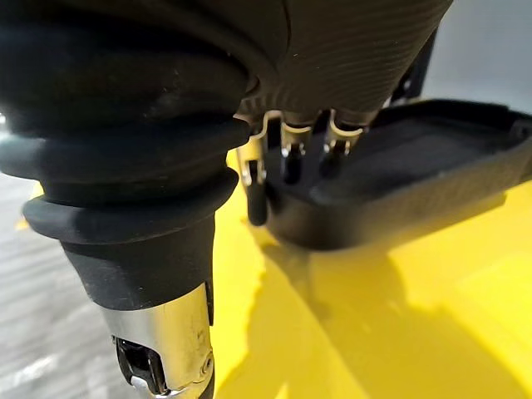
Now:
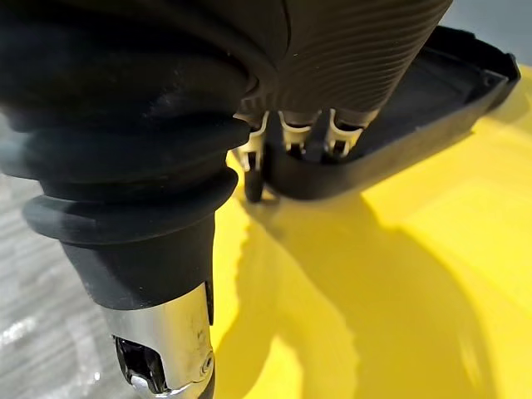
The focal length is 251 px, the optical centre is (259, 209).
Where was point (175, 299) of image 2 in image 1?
on the gripper
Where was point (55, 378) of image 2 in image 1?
out of view
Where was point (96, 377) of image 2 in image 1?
out of view
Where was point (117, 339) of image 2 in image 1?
on the gripper
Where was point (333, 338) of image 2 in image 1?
out of view
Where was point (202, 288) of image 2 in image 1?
on the gripper
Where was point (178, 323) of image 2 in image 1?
on the gripper
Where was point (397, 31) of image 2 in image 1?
on the gripper
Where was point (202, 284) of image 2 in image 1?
on the gripper
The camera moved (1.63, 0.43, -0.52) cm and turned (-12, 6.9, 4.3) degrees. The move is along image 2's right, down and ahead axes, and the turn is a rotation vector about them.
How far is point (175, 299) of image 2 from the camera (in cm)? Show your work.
Same point in image 1: it moves with the camera, so can't triangulate
Depth ~ 6.5 cm
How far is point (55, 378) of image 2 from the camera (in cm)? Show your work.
Same point in image 1: out of view, so can't triangulate
Depth ~ 67.2 cm
